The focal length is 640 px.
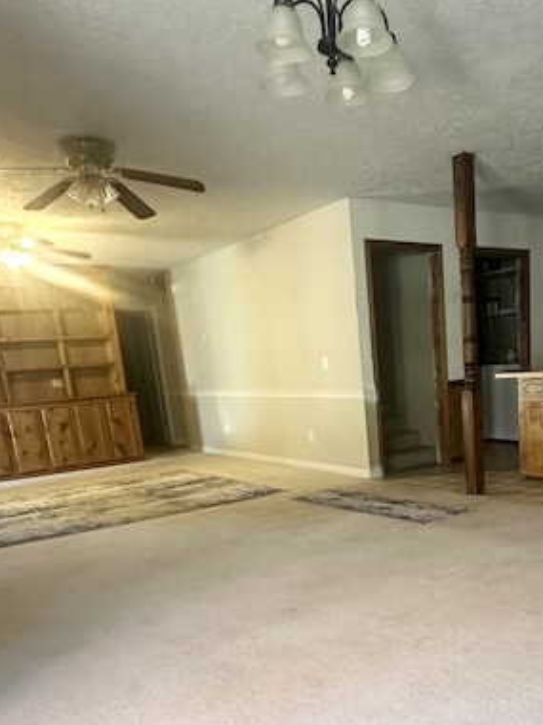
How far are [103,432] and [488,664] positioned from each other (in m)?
7.35

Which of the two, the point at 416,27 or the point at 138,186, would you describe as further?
the point at 138,186

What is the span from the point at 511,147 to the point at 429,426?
3.04 m

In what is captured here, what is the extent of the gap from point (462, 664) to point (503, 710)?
33 cm

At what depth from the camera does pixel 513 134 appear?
183 inches

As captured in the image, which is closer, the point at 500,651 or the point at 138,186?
the point at 500,651

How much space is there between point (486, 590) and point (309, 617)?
2.73 feet

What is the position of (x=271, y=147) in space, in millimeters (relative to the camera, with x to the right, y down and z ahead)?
(58, -1306, 4820)

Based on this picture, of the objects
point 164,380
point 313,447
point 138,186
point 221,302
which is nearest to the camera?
point 138,186

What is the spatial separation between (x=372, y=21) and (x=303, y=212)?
4153 millimetres

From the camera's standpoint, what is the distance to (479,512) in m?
4.24

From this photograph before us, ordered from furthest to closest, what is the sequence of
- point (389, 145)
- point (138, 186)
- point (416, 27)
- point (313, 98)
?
1. point (138, 186)
2. point (389, 145)
3. point (313, 98)
4. point (416, 27)

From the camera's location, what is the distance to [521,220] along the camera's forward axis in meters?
7.01

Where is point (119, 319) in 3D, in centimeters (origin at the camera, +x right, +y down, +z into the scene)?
(-232, -48, 1143)

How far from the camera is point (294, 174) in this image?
543 cm

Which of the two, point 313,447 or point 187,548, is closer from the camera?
point 187,548

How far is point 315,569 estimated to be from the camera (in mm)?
3333

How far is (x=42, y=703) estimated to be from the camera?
7.09ft

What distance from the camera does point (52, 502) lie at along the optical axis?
6378 mm

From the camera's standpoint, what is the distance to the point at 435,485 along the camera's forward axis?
539cm

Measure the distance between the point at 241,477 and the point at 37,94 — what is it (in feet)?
12.4

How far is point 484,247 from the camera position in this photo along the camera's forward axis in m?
6.78

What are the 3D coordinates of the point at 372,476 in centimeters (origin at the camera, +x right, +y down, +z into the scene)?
(97, 110, 608)
